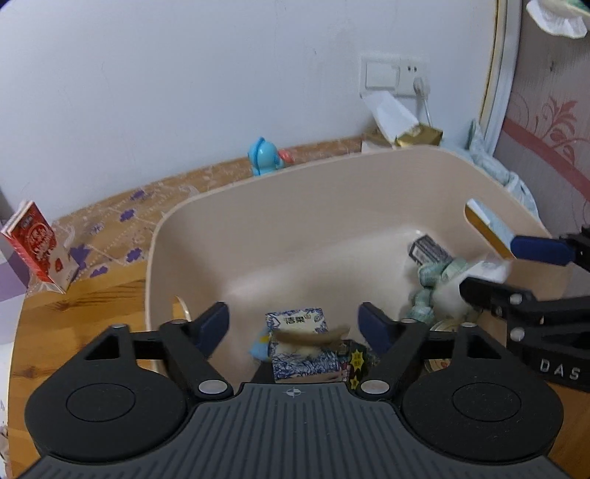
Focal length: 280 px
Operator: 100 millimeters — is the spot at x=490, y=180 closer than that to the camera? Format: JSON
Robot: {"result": false}
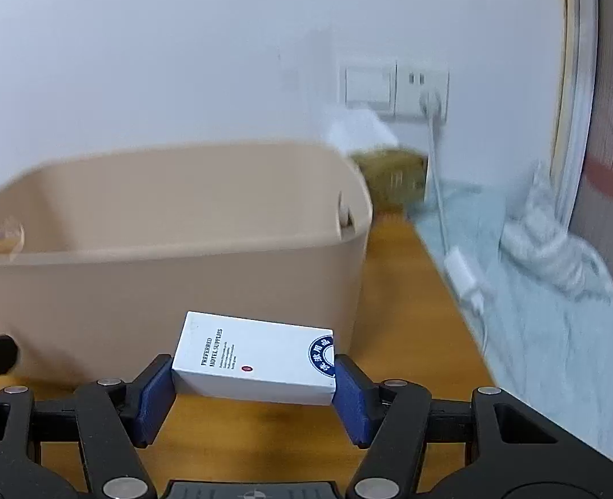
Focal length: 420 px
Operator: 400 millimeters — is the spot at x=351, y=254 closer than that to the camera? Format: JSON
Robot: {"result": true}
